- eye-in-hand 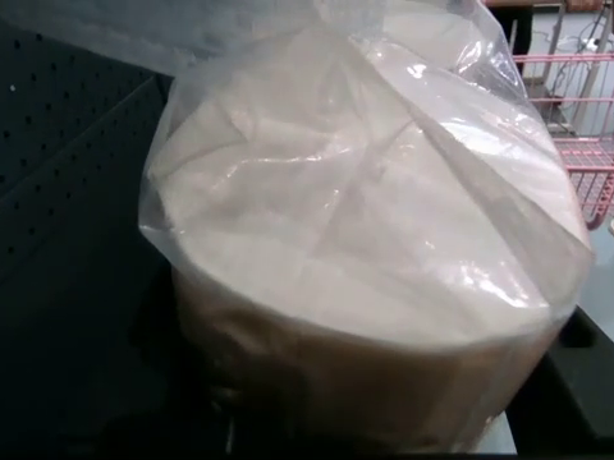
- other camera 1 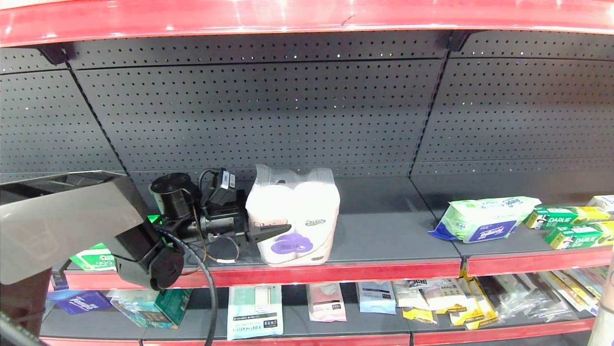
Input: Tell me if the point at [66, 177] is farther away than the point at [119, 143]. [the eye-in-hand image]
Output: no
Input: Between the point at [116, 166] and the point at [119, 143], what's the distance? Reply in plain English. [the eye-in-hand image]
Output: I get 0.028 m.
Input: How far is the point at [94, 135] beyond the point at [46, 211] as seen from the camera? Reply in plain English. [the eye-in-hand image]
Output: By about 0.061 m.
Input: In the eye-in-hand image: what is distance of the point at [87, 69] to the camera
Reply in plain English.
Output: Close to 0.424 m.
